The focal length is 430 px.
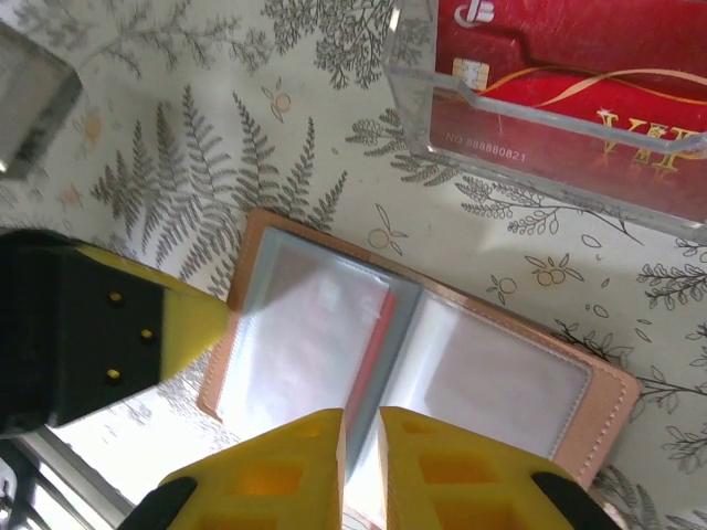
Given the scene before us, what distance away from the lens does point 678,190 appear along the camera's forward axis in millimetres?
117

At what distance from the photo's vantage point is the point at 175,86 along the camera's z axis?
0.693 ft

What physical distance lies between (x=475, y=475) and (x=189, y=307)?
0.414ft

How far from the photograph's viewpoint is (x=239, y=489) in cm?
6.6

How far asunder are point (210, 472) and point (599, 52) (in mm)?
124

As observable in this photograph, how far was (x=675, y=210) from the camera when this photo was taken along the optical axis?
0.402ft

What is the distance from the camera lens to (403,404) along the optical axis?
0.531 ft

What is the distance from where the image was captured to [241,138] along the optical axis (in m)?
0.197

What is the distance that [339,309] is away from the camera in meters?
0.168

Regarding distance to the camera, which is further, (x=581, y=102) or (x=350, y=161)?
(x=350, y=161)

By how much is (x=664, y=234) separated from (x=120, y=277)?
0.179 metres

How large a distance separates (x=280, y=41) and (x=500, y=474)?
0.606 feet

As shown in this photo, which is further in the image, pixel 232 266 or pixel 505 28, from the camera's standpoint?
pixel 232 266

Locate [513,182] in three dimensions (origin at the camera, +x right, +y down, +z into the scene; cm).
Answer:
(5.5, -2.9, 15.1)

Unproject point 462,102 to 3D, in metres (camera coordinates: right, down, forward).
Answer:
(0.032, -0.050, 0.132)

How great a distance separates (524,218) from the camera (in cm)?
15.1

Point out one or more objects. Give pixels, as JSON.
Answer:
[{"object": "clear box", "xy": [519, 138]}]

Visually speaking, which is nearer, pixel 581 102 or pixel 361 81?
pixel 581 102
